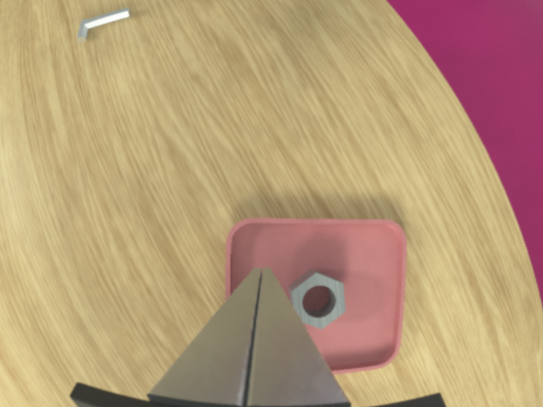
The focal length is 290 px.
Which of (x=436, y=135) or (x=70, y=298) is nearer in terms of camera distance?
(x=70, y=298)

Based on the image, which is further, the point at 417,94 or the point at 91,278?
the point at 417,94

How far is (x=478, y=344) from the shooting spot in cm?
19.2

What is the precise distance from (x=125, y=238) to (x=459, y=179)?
10.11 inches

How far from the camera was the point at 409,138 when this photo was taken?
202mm

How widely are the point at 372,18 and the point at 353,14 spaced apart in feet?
0.057

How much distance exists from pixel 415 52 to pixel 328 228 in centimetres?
17.1

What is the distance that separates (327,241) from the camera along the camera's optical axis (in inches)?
7.48

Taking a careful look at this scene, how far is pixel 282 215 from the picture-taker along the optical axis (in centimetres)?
19.3

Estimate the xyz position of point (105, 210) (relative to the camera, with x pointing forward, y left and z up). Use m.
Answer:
(0.187, 0.119, -0.006)

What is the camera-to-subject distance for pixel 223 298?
187 millimetres

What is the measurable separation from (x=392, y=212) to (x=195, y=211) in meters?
0.137

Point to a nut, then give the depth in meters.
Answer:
(331, 306), 0.176 meters

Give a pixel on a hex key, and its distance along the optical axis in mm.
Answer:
(100, 22), 191 mm

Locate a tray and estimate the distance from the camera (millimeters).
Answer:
[342,258], 190 millimeters

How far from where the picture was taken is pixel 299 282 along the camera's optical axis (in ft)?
0.576

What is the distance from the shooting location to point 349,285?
188 mm

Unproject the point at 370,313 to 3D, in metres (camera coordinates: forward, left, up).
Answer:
(0.188, -0.068, -0.078)

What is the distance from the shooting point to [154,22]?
0.199 m
